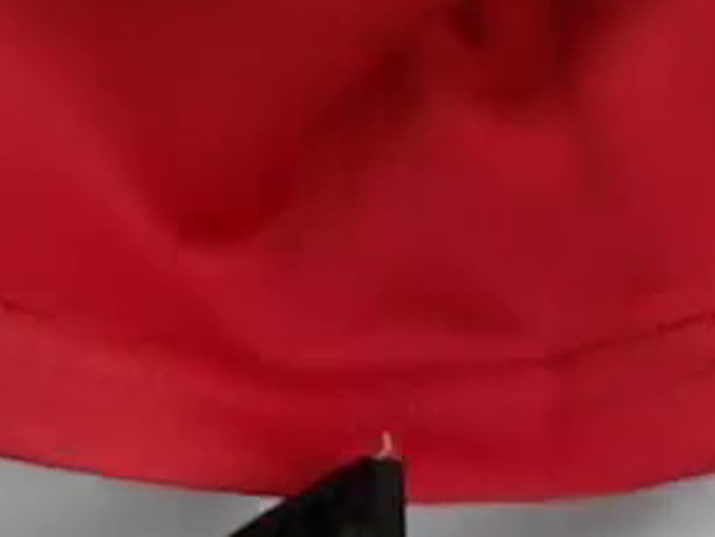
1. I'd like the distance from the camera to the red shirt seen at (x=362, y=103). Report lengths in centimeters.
15.8
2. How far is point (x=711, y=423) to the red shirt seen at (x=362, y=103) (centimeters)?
6.3
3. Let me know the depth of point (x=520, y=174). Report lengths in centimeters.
15.2
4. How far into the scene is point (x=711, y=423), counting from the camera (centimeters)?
14.7
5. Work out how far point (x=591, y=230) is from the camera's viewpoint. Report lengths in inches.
6.0
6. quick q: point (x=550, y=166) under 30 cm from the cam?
Yes.
